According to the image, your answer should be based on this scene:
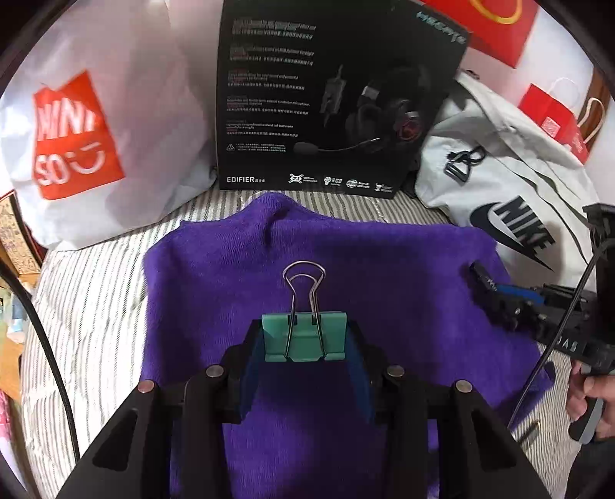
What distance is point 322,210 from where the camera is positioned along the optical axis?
24.1 cm

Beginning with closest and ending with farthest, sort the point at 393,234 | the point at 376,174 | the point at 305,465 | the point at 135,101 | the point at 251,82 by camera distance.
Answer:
the point at 135,101 → the point at 305,465 → the point at 251,82 → the point at 393,234 → the point at 376,174

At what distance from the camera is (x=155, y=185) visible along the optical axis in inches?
6.15

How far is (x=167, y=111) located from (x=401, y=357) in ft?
0.82

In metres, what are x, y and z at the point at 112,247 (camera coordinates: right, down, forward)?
(-0.187, -0.019, 0.174)

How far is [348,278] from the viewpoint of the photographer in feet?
0.63

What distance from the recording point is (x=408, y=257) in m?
0.21

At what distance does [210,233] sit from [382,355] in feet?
0.44

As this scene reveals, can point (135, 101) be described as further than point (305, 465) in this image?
No

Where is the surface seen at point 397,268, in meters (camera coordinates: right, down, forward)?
(0.085, 0.002, 0.205)

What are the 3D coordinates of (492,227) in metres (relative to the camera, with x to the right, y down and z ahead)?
(0.224, -0.047, 0.211)

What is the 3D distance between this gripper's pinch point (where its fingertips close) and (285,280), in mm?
56

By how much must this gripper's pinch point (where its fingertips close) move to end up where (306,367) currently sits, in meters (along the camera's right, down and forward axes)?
(0.002, 0.033, 0.017)

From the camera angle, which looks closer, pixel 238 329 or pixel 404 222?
pixel 238 329

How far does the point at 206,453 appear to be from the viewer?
3.9 cm

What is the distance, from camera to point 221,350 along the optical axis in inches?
5.64

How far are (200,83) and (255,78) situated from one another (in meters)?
0.04

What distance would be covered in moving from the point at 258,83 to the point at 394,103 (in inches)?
4.73

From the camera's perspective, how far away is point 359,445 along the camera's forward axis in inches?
4.77

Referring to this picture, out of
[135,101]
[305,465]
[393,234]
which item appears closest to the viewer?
[135,101]

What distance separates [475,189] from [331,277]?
0.20m

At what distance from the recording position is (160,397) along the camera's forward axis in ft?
0.20

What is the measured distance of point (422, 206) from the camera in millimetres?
283

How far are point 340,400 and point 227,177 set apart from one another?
0.729ft

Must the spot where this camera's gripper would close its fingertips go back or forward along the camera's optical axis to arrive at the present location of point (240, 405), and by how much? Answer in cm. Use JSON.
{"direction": "back", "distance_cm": 6.8}

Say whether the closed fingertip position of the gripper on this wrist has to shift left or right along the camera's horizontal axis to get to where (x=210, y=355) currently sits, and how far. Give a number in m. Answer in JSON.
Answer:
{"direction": "left", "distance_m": 0.062}

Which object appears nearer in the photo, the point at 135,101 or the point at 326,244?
the point at 135,101
